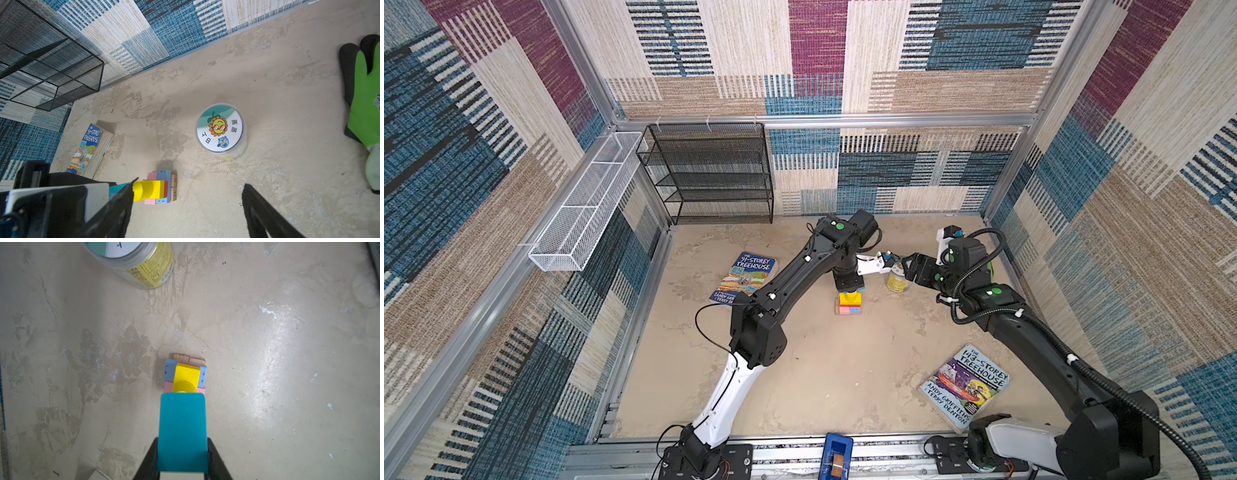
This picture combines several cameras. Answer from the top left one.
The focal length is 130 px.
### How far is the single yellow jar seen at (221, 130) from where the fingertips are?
roughly 139 millimetres

